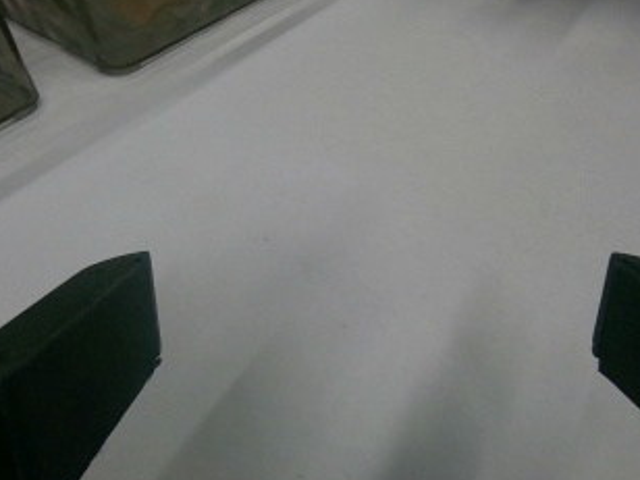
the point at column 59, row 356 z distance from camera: 58 mm.
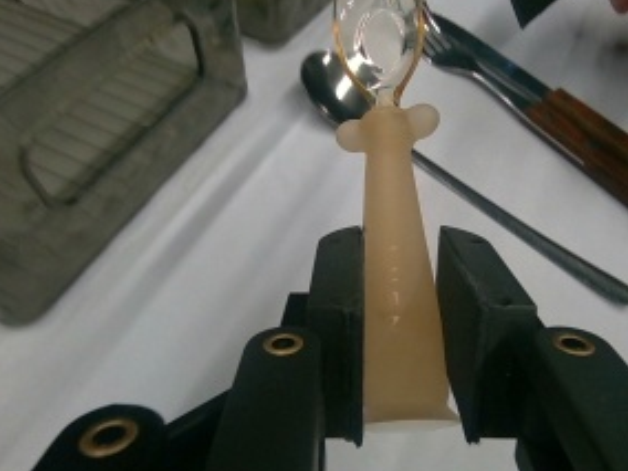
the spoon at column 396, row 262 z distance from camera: 91 mm.
